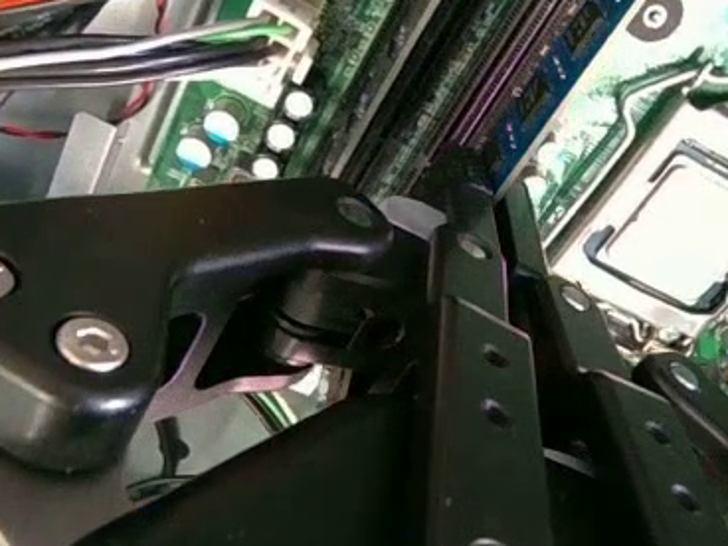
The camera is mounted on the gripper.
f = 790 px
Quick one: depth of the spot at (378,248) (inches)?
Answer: 4.5in.
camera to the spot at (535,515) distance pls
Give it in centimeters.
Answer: 7.5cm.
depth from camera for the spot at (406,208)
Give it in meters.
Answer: 0.136m.
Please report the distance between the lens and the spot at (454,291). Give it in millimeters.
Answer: 109mm.
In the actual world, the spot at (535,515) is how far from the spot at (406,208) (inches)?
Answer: 2.8in.
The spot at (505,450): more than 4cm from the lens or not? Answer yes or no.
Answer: Yes.
